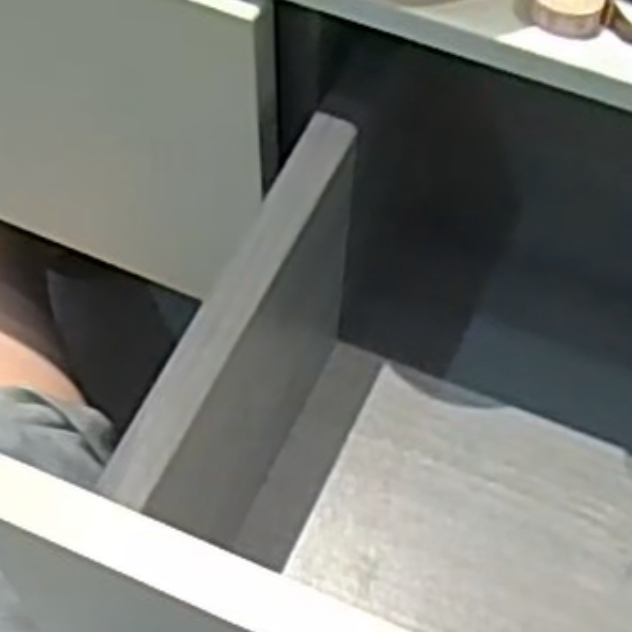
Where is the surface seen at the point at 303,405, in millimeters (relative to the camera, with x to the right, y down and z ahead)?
(-6, 41, 571)

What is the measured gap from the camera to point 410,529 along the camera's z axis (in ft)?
1.784

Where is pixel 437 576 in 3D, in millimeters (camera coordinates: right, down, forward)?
(52, 112, 534)

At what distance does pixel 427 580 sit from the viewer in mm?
532

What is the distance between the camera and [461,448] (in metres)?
0.564

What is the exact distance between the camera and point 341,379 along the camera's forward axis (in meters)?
0.581

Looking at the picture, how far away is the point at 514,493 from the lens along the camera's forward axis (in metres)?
0.553

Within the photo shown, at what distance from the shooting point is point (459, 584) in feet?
1.746

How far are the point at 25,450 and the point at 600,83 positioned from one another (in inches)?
13.95

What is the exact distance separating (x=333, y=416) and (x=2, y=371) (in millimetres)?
221

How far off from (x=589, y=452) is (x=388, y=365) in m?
0.100

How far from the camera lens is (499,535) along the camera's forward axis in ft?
1.781

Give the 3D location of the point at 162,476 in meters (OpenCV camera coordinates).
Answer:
(-0.051, 0.053, 0.411)

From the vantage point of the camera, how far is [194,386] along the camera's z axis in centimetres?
42.4

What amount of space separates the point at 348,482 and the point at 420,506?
0.109 ft

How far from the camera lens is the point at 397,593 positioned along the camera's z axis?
0.530m
